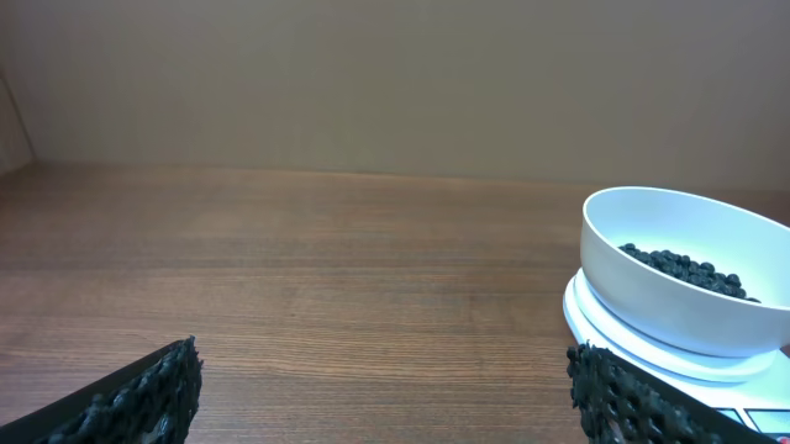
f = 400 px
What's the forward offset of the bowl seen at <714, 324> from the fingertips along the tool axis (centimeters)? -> 12.2 centimeters
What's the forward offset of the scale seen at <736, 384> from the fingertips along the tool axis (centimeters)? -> 12.8 centimeters
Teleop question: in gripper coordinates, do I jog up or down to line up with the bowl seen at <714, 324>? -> down
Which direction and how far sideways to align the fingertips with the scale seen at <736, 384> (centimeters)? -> 23.7 centimeters right
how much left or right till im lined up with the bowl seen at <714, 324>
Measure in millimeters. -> 197 millimeters right
